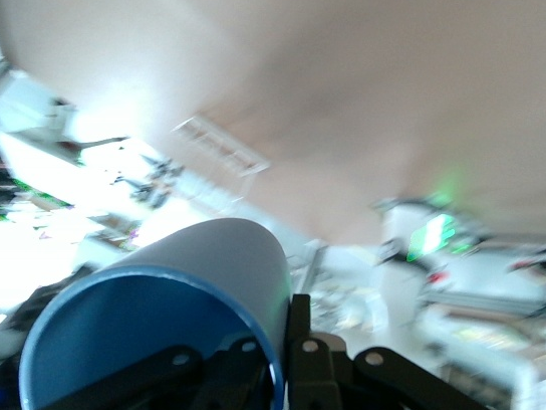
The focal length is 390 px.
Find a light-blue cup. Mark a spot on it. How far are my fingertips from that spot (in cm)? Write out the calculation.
Where the fingertips would meet: pixel (291, 316), depth ~ 16.4 cm
Light-blue cup: pixel (210, 284), depth ~ 10.9 cm
Forward = object depth - fingertip depth = 10.9 - 16.4 = -5.5 cm
Right of the fingertips ~ -1.9 cm
Down from the fingertips ~ -2.9 cm
Total distance = sqrt(forward**2 + right**2 + down**2) = sqrt((-5.5)**2 + (-1.9)**2 + (-2.9)**2) = 6.5 cm
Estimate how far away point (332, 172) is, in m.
0.92
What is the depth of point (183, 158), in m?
1.22
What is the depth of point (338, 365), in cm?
11.5
